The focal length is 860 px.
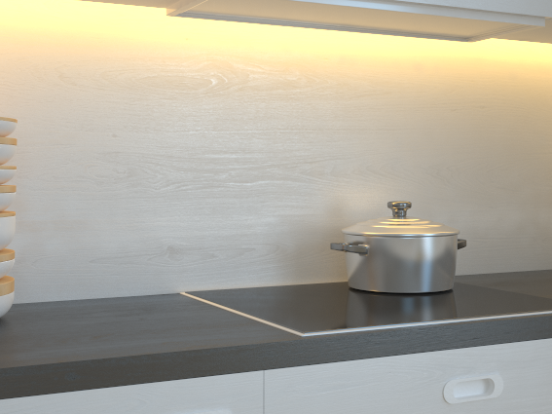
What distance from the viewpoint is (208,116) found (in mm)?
1919

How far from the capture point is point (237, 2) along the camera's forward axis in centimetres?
165

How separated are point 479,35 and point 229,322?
0.98 m

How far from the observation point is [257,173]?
1977 mm

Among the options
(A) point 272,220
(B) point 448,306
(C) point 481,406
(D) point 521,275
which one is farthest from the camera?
(D) point 521,275

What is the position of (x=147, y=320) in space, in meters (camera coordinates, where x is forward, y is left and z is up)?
(1.54, 0.23, -0.20)

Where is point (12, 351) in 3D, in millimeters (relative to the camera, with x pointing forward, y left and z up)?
(1281, 384, -208)

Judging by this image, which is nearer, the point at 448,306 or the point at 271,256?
the point at 448,306

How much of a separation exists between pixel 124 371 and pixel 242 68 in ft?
2.97

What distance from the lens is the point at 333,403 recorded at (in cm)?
140

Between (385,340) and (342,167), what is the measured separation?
0.71 metres

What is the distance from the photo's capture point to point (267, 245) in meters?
1.99

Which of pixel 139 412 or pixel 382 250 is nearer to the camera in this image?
pixel 139 412

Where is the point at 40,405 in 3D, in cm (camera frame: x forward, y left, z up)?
(119, 32, -27)

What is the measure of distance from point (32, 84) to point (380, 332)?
0.86 meters

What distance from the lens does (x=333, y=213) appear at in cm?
207

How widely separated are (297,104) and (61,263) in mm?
647

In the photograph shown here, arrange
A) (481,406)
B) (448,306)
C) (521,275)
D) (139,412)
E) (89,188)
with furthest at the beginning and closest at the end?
(521,275) > (89,188) > (448,306) > (481,406) > (139,412)

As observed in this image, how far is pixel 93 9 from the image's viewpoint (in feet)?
5.89

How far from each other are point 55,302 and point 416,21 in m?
0.96

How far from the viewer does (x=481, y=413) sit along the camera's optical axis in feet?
5.02

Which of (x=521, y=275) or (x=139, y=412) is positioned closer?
(x=139, y=412)

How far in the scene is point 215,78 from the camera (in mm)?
1923
